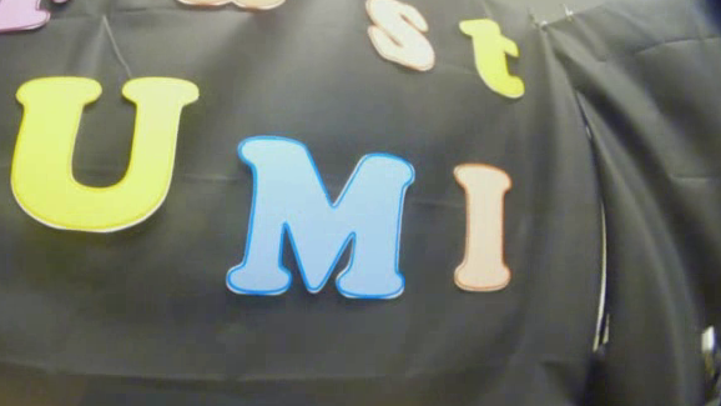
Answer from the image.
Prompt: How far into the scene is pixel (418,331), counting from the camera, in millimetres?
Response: 796 mm or so.

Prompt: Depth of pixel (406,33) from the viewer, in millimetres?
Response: Estimated at 896 mm.

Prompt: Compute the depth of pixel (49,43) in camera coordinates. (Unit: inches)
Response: 22.5 in.

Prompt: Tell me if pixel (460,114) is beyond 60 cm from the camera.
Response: Yes.

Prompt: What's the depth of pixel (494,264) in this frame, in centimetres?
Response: Close to 91.0 cm.

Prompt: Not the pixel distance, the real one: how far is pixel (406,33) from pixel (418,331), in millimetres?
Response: About 751 mm.

